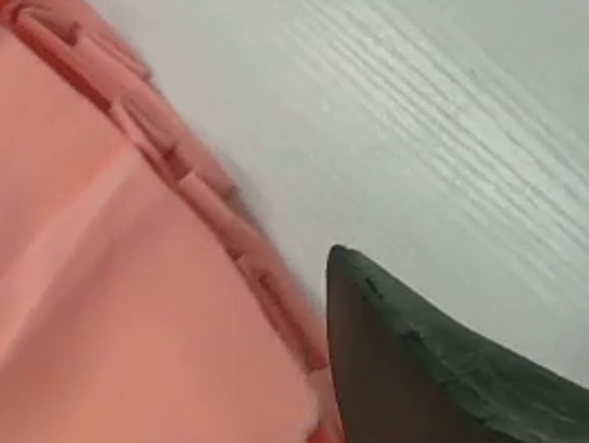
**Question:** Q: distance between the surface at (210, 355) and the surface at (416, 288)? Reply in plain English.
**Answer:** About 73 millimeters.

**Question:** Please tell me the depth of the surface at (176, 23) as seen from the camera. Reply in plain English.
**Answer:** Around 344 millimeters.

**Question:** What is the distance between the surface at (176, 23) and the surface at (190, 286), measured point to point? Reply in plain English.
**Answer:** I get 108 millimeters.

**Question:** Which is closest to the camera between the surface at (85, 50) and the surface at (416, 288)? Reply in plain English.
**Answer:** It's the surface at (416, 288).

**Question:** Depth reading at the surface at (536, 136)? Reply in plain English.
**Answer:** The depth is 279 millimeters.

**Question:** is the surface at (210, 355) closer than 150 millimeters to the camera
(yes/no)
**Answer:** No.

